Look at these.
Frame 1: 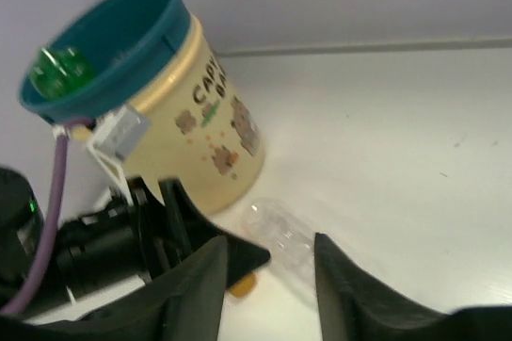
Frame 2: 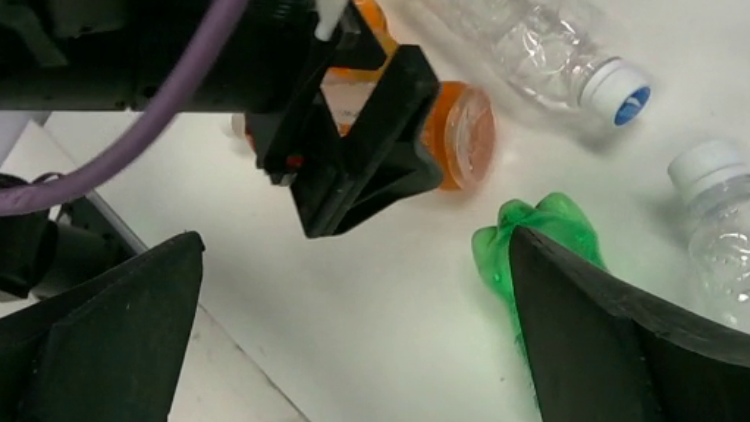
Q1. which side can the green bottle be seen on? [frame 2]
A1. Right.

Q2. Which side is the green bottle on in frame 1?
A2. Left.

